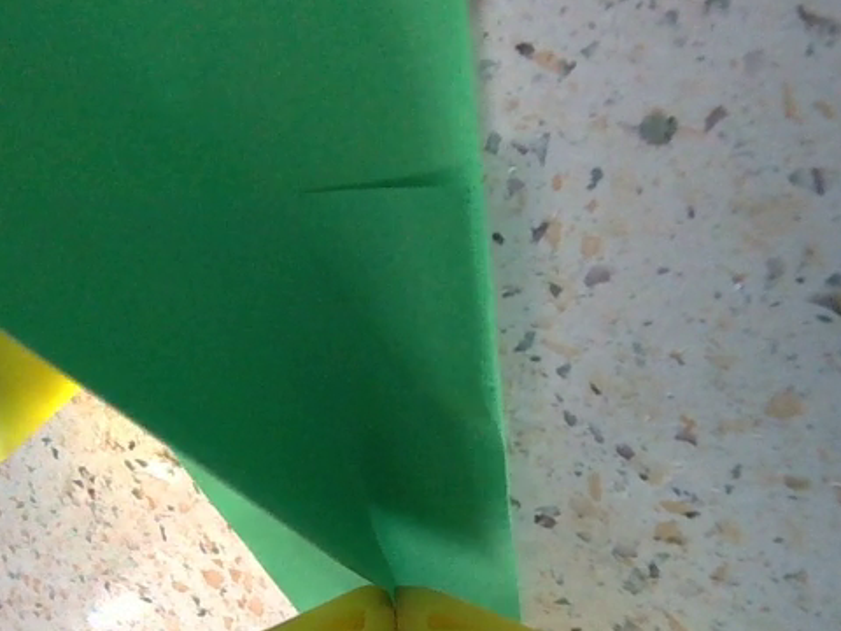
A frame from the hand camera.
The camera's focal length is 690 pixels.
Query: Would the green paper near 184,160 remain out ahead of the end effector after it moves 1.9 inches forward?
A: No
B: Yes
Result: A
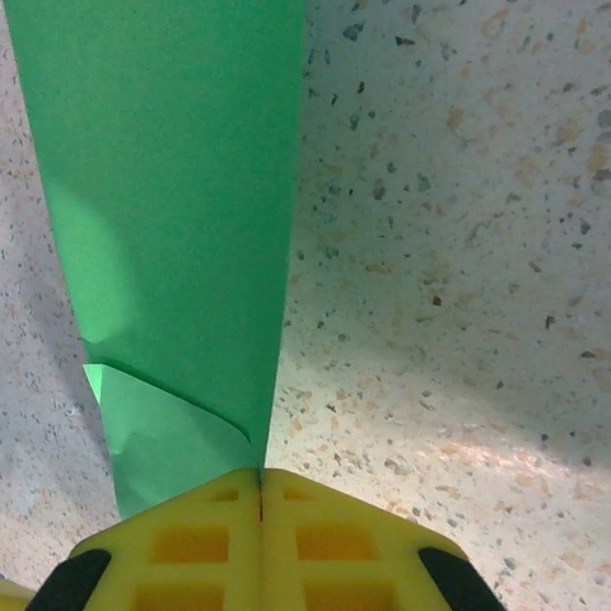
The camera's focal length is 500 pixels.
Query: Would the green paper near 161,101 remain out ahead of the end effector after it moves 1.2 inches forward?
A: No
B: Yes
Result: B
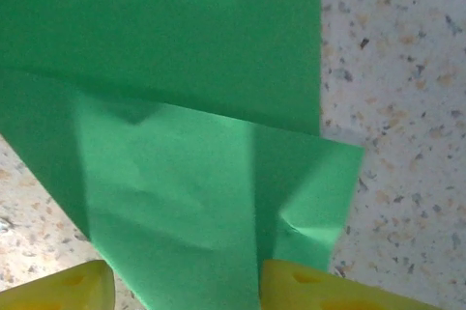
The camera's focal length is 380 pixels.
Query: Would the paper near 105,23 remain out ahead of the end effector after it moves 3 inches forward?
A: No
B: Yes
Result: A
